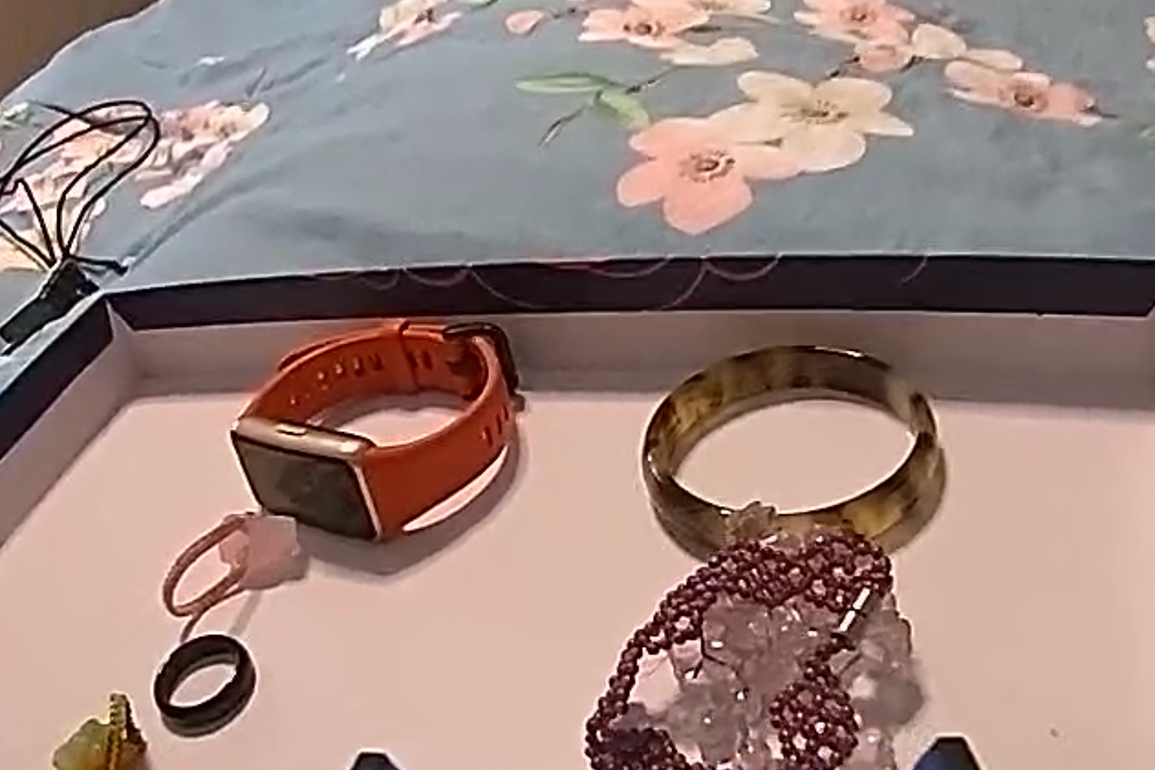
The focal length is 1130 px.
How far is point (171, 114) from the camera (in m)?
0.923
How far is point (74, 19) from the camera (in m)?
2.310
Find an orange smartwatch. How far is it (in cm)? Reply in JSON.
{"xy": [337, 481], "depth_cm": 23.6}
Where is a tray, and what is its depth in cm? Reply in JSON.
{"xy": [1080, 589], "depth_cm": 20.0}
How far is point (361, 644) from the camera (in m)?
0.222
